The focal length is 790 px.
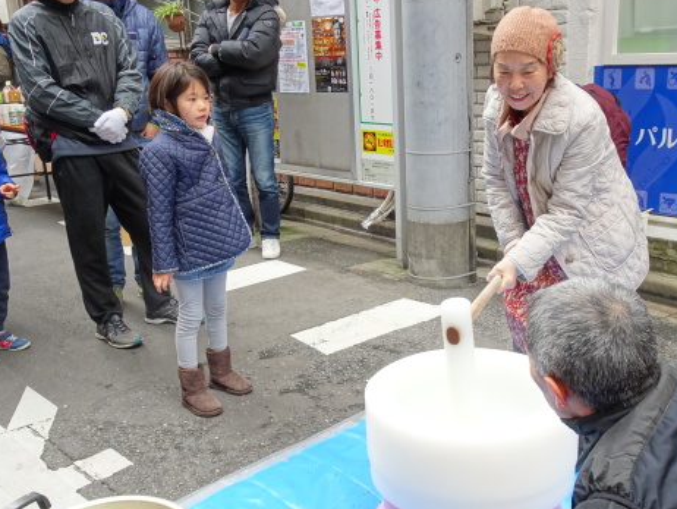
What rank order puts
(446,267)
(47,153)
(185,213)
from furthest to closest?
(446,267), (47,153), (185,213)

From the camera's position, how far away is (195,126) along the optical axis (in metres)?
3.46

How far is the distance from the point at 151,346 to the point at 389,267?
6.39 ft

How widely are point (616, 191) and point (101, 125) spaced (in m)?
2.57

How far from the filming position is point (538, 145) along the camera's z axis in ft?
8.70

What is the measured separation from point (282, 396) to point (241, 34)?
3.03 meters

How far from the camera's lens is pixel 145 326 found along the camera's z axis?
479cm

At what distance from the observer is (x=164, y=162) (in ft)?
11.1

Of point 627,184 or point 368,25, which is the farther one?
point 368,25

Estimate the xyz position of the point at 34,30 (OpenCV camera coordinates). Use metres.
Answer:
(-1.51, -1.11, 4.00)

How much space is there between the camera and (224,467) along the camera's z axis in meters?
3.16

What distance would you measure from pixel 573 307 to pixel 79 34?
11.2 ft

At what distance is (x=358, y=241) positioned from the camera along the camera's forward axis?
6589 millimetres

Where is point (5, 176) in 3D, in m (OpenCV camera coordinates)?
(-1.80, -0.42, 4.35)

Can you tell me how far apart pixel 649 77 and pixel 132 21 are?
10.3ft

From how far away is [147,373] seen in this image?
412 cm

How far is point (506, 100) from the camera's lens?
270 cm

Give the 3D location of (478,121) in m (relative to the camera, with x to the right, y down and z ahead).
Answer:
(1.02, -0.97, 5.80)

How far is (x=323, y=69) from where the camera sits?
6.25 metres

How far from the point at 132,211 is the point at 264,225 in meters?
1.86

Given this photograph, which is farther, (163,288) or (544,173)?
(163,288)

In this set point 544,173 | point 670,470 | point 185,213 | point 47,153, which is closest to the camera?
point 670,470

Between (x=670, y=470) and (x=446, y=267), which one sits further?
(x=446, y=267)
